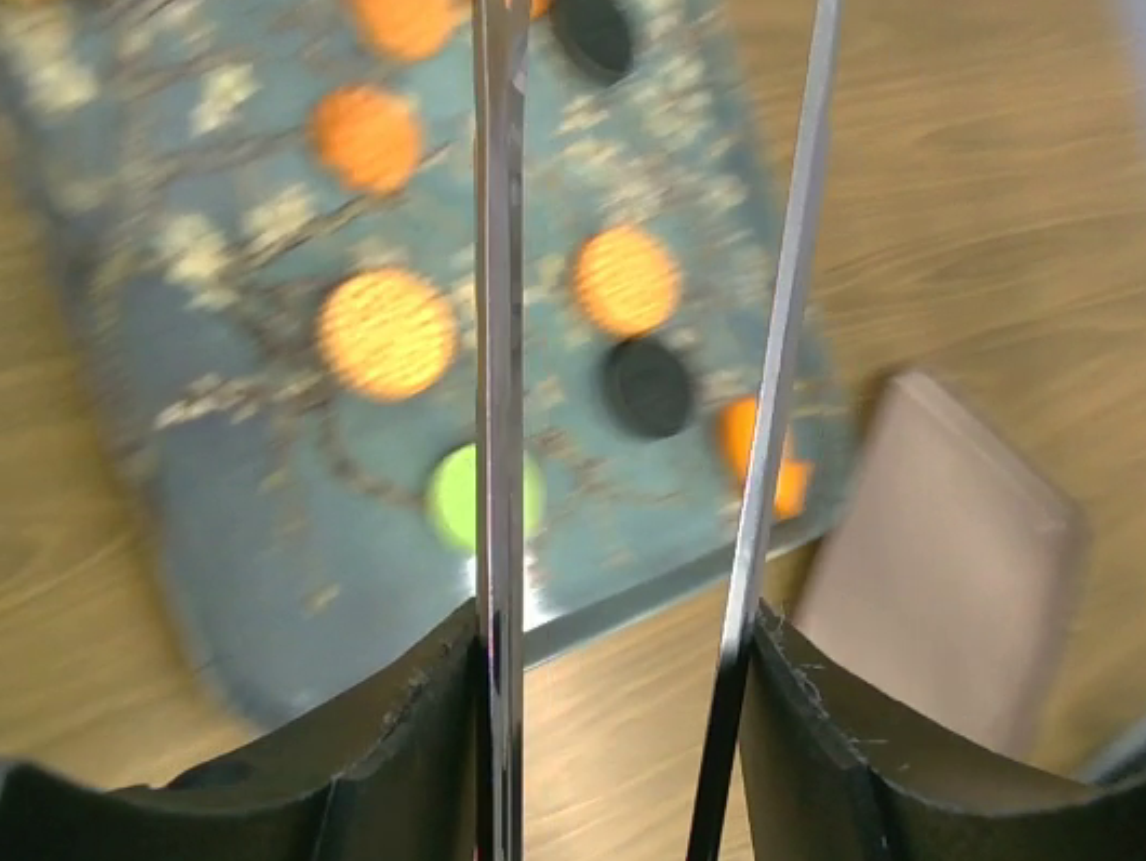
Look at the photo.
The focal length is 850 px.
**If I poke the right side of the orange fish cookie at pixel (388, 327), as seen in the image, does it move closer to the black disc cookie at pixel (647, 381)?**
no

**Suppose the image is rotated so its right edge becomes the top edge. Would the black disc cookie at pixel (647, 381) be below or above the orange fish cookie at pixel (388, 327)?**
above

